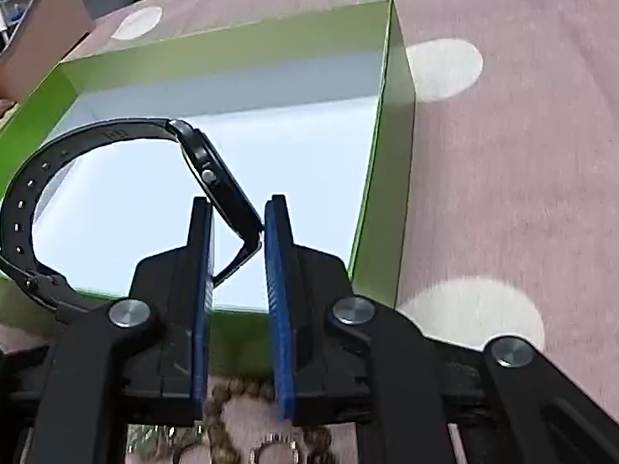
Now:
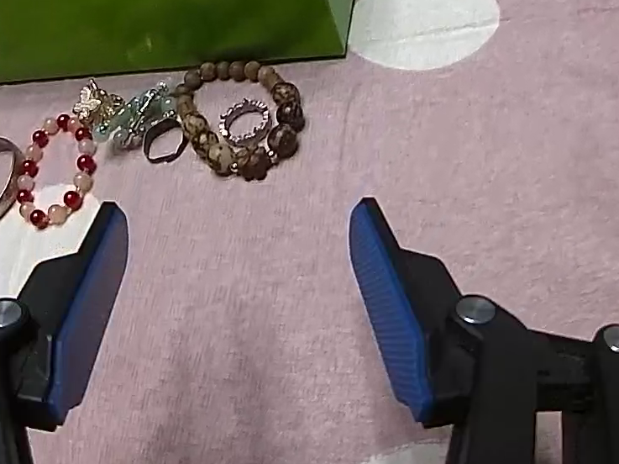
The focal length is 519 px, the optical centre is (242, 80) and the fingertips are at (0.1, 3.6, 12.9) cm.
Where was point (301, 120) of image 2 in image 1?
[331, 463]
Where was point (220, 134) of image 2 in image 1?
out of view
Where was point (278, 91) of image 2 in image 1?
[310, 435]
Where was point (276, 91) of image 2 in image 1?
[309, 435]
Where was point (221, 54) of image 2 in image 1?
[250, 375]
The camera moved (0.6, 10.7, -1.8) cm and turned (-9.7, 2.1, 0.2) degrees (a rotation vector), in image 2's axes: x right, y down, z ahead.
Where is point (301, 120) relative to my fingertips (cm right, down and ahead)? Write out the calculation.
In image 1: (331, 463)
Lens distortion: too large to triangulate
Depth ~ 20.4 cm
Right of the camera = (x - centre x) * depth / focal length = (301 - 242) * 20.4 / 519 = 2.3 cm
Down from the camera = (y - centre y) * depth / focal length = (120 - 80) * 20.4 / 519 = 1.6 cm
Offset = (right, down, depth) - fingertips = (2.3, 1.6, 20.4) - (0.1, 3.6, 12.9) = (2.2, -2.0, 7.5) cm
If I closed now, would that point be between the fingertips? no
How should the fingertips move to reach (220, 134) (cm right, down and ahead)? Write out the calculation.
In image 1: out of view, so can't triangulate
Depth ~ 21.9 cm
Right of the camera = (x - centre x) * depth / focal length = (220 - 242) * 21.9 / 519 = -0.9 cm
Down from the camera = (y - centre y) * depth / focal length = (134 - 80) * 21.9 / 519 = 2.3 cm
Offset = (right, down, depth) - fingertips = (-0.9, 2.3, 21.9) - (0.1, 3.6, 12.9) = (-1.0, -1.3, 9.0) cm
If I closed now, would that point be between the fingertips? no
